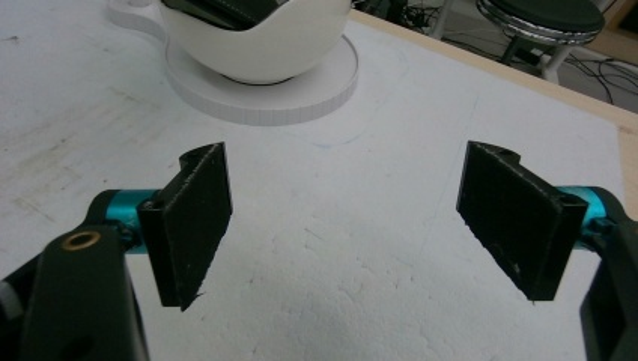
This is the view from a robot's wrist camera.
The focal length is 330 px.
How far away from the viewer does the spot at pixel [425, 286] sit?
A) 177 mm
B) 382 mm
A)
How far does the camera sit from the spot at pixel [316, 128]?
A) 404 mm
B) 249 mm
B)
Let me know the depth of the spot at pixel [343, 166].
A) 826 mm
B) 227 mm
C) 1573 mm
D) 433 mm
B)
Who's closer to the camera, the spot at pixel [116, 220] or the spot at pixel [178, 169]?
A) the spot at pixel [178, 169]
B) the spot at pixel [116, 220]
B)
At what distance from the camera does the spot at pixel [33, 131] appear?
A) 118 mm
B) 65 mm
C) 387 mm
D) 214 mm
D)
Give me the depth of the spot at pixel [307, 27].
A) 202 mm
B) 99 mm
A)
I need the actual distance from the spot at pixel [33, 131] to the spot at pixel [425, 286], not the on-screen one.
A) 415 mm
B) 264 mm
B)
